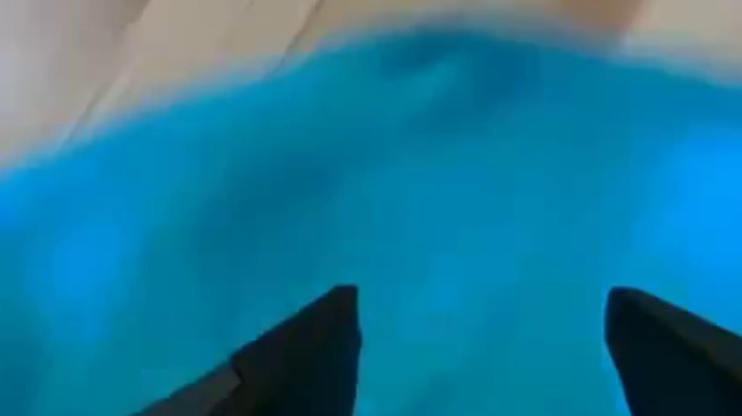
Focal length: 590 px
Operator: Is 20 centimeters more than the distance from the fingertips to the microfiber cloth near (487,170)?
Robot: Yes
